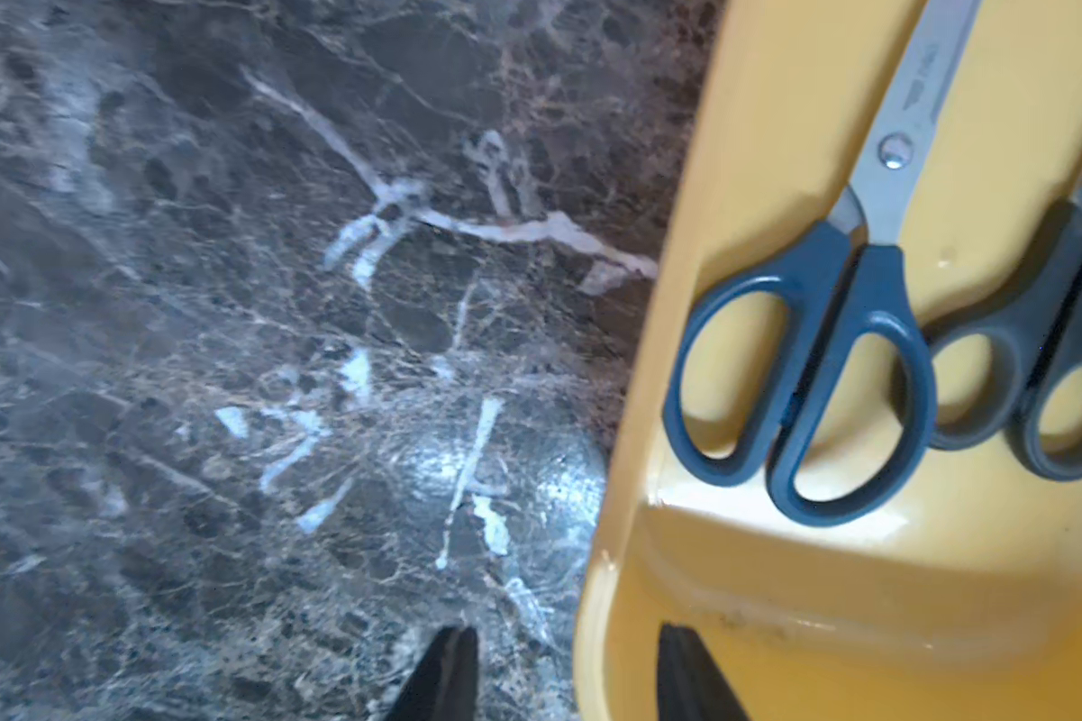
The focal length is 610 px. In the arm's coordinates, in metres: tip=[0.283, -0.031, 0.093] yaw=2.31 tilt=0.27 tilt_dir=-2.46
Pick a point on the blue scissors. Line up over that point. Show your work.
Blue scissors: pixel (835, 282)
Going straight down, the gripper lands at: (567, 596)
Offset right in the picture ≈ 0.070 m
Offset up in the picture ≈ 0.046 m
Picture right, in the arm's axes = (cos(yaw), sin(yaw)) = (cos(2.31), sin(2.31)) = (-0.674, 0.739)
Picture up, in the arm's axes = (-sin(yaw), cos(yaw)) = (-0.739, -0.674)
Move = offset right · picture right + offset up · picture up = 0.070 · (-0.674, 0.739) + 0.046 · (-0.739, -0.674) = (-0.081, 0.021) m
Goal = tip + move = (0.283, -0.031) + (-0.081, 0.021) = (0.202, -0.010) m
Length of the move = √((-0.081)² + 0.021²) = 0.084 m
Lined up before the move (within 0.02 m)? 0.084 ≥ 0.02, so no
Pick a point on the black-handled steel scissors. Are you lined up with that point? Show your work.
Black-handled steel scissors: pixel (1046, 320)
Going straight down, the gripper lands at: (567, 596)
Offset right in the picture ≈ 0.124 m
Offset up in the picture ≈ 0.037 m
Picture right, in the arm's axes = (cos(yaw), sin(yaw)) = (cos(2.31), sin(2.31)) = (-0.674, 0.739)
Picture up, in the arm's axes = (-sin(yaw), cos(yaw)) = (-0.739, -0.674)
Move = offset right · picture right + offset up · picture up = 0.124 · (-0.674, 0.739) + 0.037 · (-0.739, -0.674) = (-0.111, 0.067) m
Goal = tip + move = (0.283, -0.031) + (-0.111, 0.067) = (0.172, 0.036) m
Length of the move = √((-0.111)² + 0.067²) = 0.130 m
Lined up (within 0.02 m)? 0.130 ≥ 0.02, so no
